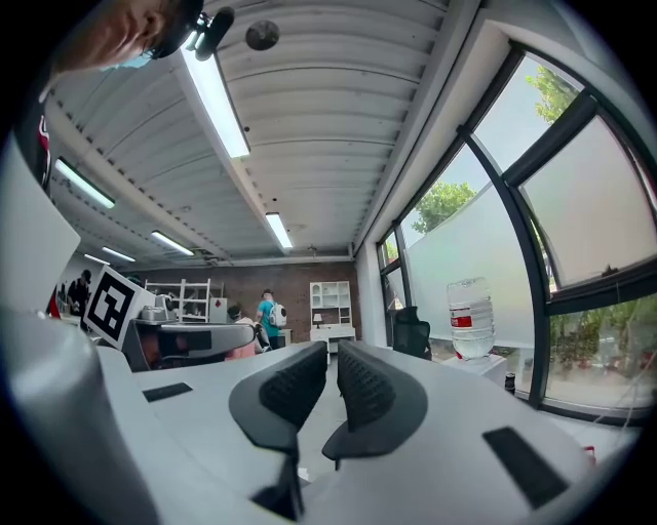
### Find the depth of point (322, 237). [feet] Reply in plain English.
Approximately 13.3ft.

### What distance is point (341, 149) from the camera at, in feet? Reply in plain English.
About 5.5ft.

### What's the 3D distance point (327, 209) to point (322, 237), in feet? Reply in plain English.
~3.9ft

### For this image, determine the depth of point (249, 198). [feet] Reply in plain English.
The depth is 6.8ft.

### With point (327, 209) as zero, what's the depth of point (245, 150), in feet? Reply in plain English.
Estimated -5.8ft.

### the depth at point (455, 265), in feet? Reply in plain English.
4.8ft from the camera.

